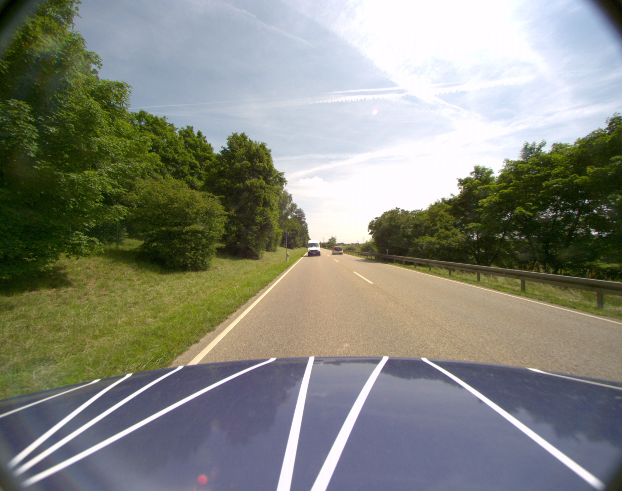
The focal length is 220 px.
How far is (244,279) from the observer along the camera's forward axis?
37.2 ft

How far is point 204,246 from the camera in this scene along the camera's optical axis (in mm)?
13357

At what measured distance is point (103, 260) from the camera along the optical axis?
410 inches

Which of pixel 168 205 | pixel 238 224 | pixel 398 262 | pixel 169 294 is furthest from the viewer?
pixel 238 224

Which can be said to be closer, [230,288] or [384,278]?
[230,288]

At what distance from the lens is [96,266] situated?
9.55 m

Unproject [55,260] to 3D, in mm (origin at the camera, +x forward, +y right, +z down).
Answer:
(6679, -7845, 379)

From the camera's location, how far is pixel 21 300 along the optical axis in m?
6.07

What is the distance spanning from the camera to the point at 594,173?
36.9 feet

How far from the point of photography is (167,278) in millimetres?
10814

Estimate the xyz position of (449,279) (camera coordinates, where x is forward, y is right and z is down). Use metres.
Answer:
(10.67, 6.72, 1.55)

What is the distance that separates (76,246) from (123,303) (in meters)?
2.31

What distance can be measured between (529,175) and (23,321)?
2671 cm

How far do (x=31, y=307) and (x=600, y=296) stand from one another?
14.4 metres

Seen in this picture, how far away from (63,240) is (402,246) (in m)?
20.9

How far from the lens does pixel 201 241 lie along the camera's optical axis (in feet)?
43.2

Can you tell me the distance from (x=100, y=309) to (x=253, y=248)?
1741 cm

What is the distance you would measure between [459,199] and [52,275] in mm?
29536

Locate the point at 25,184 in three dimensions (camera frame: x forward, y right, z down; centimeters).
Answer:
(583, -766, -170)

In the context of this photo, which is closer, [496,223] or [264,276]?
[264,276]

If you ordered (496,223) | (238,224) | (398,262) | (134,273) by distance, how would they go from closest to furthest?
(134,273) → (496,223) → (398,262) → (238,224)

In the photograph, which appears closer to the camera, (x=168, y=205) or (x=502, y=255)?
(x=168, y=205)

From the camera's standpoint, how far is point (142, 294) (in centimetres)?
832
